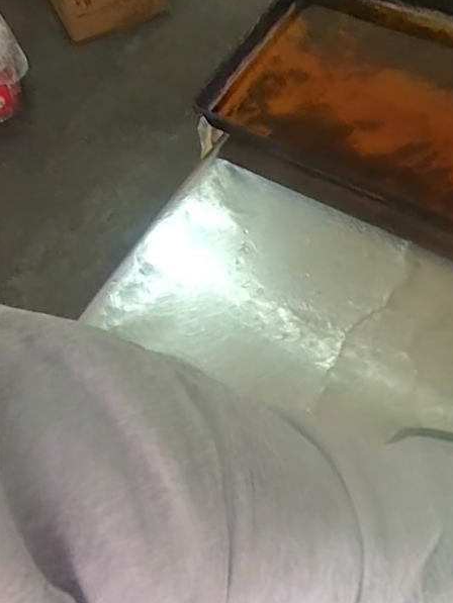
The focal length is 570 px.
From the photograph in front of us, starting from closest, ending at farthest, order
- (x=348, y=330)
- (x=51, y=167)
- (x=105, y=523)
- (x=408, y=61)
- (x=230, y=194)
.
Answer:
(x=105, y=523), (x=348, y=330), (x=230, y=194), (x=408, y=61), (x=51, y=167)

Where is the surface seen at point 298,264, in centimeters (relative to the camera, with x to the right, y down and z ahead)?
(9.2, -4.9, 73.0)

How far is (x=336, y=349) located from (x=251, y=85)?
1.485ft

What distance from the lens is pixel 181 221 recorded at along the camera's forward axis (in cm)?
76.7

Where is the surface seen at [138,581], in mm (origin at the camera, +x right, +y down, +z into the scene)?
(-27, 84, 178)

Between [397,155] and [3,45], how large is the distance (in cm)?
133.4

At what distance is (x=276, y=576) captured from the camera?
0.199 meters

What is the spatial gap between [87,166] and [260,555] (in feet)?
5.750

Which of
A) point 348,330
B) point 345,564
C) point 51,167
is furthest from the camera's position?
point 51,167

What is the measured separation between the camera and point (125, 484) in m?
0.176

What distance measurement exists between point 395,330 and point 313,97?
37.9 cm

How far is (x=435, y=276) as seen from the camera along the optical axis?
2.359 feet

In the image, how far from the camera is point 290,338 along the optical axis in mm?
686

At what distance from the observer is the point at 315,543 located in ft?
0.684

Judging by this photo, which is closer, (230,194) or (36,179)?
(230,194)

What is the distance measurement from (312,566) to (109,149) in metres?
1.721

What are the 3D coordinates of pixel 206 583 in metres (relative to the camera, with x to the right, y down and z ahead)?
(-0.006, 0.087, 0.183)

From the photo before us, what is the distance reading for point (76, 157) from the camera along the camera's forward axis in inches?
70.63

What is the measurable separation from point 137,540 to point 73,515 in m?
0.023

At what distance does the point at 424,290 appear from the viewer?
2.327 ft

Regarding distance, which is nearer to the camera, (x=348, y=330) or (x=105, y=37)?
(x=348, y=330)

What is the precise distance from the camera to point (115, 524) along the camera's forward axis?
17.2 cm

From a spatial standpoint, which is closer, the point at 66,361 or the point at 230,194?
the point at 66,361
